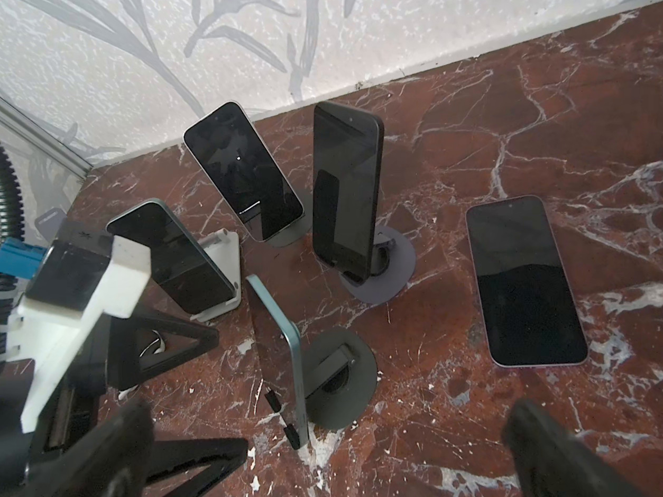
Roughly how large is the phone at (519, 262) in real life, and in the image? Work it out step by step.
Real size ≈ 14.3 cm
Edges: (505, 200), (542, 364)
Apparent size = √((542 - 505)² + (364 - 200)²) = 168 px
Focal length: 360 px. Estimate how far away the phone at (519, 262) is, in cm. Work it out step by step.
Distance from the camera = focal length · real size / apparent size = 360 · 14.3 / 168 = 30.6 cm
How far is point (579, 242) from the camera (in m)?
0.320
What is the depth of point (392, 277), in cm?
37.7
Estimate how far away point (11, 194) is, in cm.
16.1
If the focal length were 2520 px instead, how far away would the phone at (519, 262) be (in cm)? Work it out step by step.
Distance from the camera = focal length · real size / apparent size = 2520 · 14.3 / 168 = 214.5 cm
